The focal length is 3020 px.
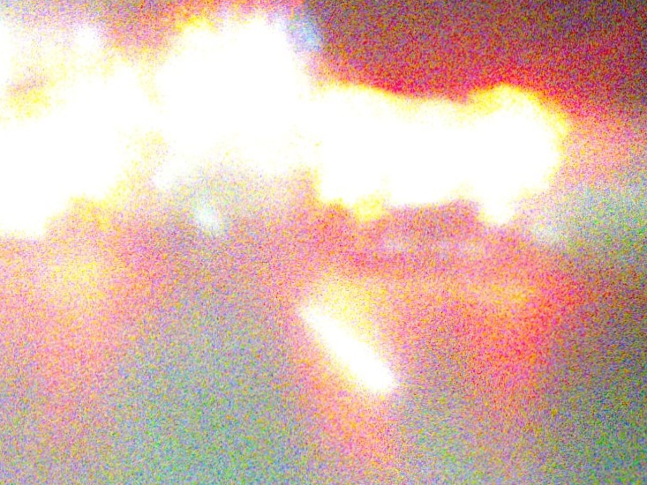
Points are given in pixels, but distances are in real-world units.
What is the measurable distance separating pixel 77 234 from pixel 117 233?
0.38 m

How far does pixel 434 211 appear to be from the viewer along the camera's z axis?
82.5 ft

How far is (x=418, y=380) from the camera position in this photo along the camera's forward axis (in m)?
16.0

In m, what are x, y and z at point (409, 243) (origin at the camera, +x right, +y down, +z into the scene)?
(0.70, 0.01, 25.16)

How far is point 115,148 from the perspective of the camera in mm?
27662

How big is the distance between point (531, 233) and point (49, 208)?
4783mm

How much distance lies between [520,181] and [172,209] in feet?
12.8

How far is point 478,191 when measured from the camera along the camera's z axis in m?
25.2

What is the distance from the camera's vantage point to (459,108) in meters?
25.2

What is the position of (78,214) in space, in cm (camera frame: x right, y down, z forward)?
(-224, -25, 2755)

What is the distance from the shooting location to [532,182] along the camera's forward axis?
82.7 feet

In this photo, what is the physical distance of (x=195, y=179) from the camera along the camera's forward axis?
27.8 m

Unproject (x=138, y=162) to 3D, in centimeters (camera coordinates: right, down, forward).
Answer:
(-170, -73, 2774)

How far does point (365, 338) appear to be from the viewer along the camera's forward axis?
18428 mm

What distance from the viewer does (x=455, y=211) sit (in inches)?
989
